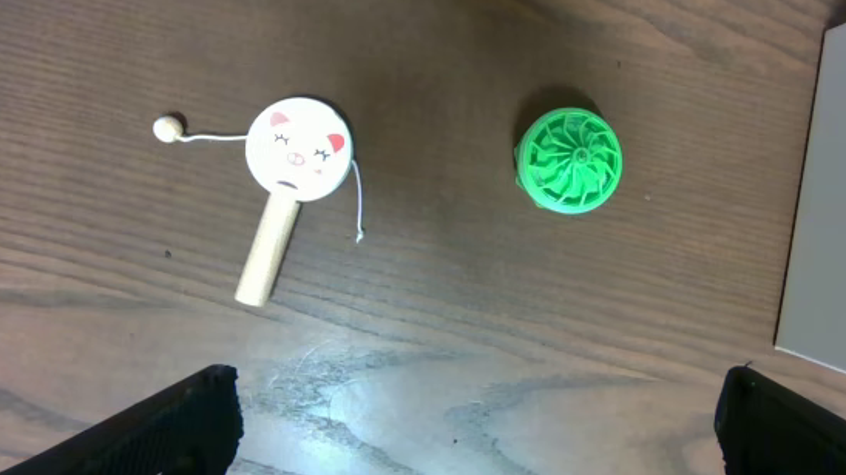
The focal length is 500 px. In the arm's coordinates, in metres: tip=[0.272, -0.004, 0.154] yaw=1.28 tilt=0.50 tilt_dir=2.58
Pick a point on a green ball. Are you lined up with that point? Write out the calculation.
Green ball: at (568, 151)
Where the gripper would land: (423, 290)
Error right in the picture ≈ 0.067 m
Error up in the picture ≈ 0.069 m
Picture right, in the arm's axes = (cos(yaw), sin(yaw)) = (cos(1.28), sin(1.28)) = (0.287, 0.958)
Picture up, in the arm's axes = (-sin(yaw), cos(yaw)) = (-0.958, 0.287)
Move = error right × picture right + error up × picture up = 0.067 × (0.287, 0.958) + 0.069 × (-0.958, 0.287) = (-0.047, 0.084) m
Target = tip + move = (0.272, -0.004) + (-0.047, 0.084) = (0.225, 0.080) m
Distance to move = √((-0.047)² + 0.084²) = 0.096 m
Lined up (within 0.02 m)? 0.096 ≥ 0.02, so no
